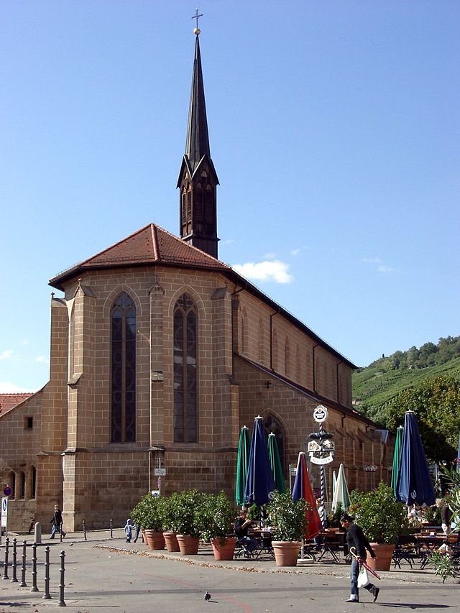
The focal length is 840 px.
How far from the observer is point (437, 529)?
77.0 feet

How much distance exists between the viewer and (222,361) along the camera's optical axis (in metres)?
38.7

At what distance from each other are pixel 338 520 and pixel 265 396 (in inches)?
591

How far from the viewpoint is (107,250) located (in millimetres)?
40312

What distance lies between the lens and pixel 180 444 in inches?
1479

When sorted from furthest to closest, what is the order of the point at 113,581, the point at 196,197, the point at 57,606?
the point at 196,197, the point at 113,581, the point at 57,606

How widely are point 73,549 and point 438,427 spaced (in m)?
44.3

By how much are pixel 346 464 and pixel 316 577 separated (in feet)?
71.7

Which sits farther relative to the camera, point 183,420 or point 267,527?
point 183,420

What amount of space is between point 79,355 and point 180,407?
5097 millimetres

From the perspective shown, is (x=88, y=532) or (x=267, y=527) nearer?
(x=267, y=527)

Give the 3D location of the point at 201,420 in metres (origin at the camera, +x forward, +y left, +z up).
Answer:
(38.12, 1.28, -5.13)

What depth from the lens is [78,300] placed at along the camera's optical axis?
38594 mm

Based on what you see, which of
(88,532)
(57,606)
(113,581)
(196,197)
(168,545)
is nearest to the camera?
(57,606)

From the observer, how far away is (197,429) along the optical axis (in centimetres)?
3809

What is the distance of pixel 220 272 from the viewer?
39.9 m

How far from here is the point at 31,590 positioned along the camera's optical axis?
56.9 ft

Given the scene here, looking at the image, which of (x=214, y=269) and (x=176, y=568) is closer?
(x=176, y=568)

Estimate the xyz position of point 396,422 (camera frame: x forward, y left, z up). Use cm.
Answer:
(7194, -1417, -985)

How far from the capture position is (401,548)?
2027 centimetres

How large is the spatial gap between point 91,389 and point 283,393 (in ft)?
29.0

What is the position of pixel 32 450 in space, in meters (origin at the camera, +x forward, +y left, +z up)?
(40.84, 9.54, -6.99)

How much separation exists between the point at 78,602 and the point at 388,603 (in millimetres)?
5591
